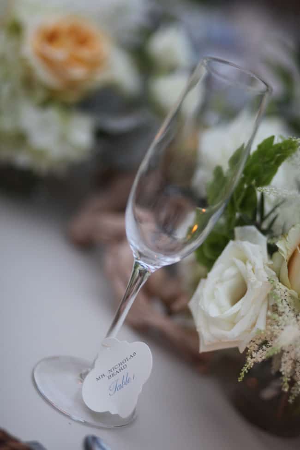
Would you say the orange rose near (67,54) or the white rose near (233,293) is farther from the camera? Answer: The orange rose
